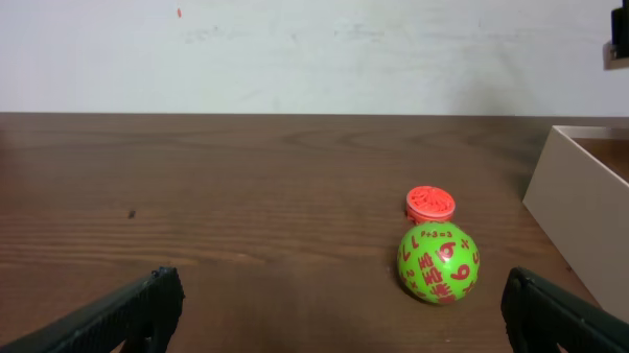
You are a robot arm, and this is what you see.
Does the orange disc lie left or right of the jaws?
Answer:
Right.
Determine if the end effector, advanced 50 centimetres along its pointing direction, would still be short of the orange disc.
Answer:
No.
